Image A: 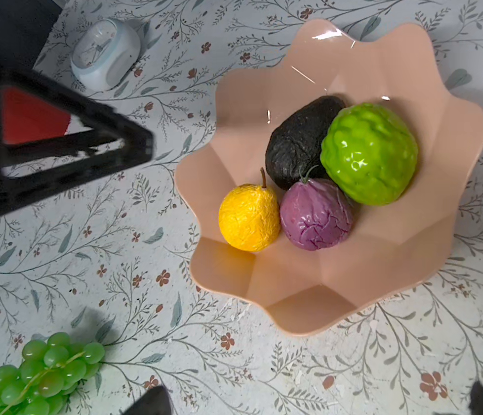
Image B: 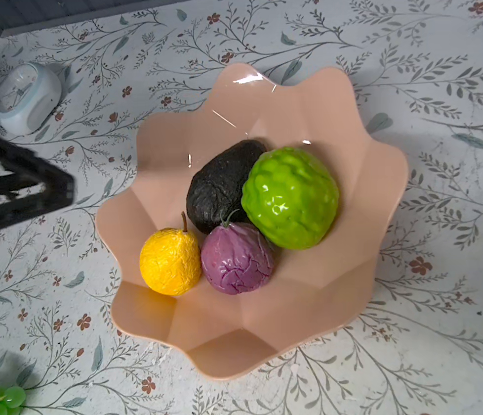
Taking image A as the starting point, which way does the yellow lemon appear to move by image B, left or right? left
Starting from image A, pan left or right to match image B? right
